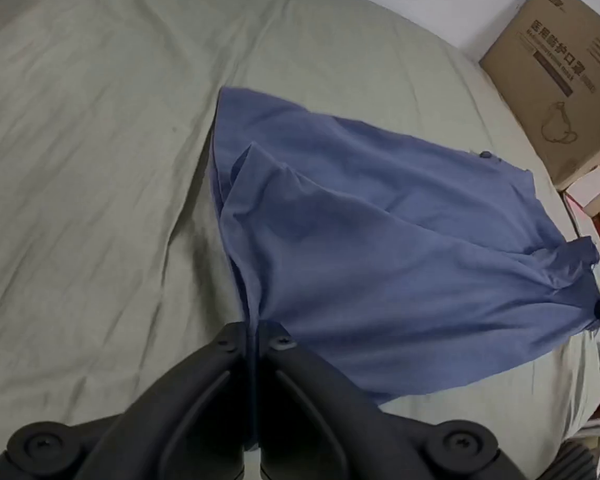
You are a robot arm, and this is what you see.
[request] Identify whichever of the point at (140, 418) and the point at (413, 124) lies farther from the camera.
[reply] The point at (413, 124)
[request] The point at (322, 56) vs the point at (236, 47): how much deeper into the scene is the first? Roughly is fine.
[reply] 7 cm
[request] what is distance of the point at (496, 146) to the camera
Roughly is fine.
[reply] 54 cm
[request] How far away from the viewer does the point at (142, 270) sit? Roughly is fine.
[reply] 18 cm
